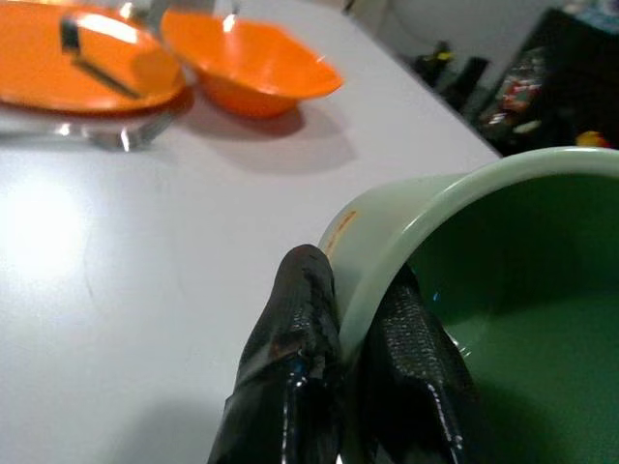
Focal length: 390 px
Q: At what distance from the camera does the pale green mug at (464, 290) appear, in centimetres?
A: 14.0 centimetres
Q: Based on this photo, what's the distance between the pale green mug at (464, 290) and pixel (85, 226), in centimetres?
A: 20.7 centimetres
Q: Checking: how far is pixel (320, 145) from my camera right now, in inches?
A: 14.9 inches
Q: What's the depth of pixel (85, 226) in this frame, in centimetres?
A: 22.8 centimetres
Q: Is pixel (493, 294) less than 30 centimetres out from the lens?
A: yes
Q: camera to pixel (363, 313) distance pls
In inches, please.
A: 2.6 inches
